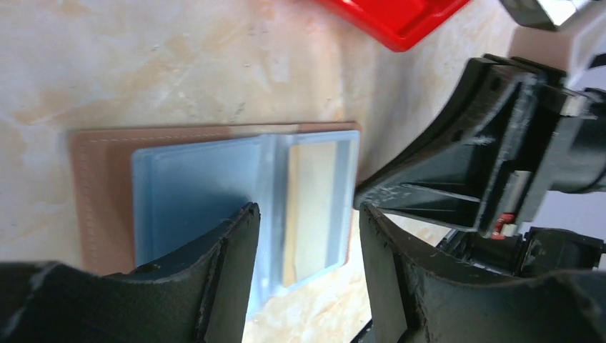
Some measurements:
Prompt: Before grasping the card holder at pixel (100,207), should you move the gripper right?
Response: No.

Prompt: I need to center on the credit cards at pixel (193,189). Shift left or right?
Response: To reach the credit cards at pixel (193,189), the hand has to go left.

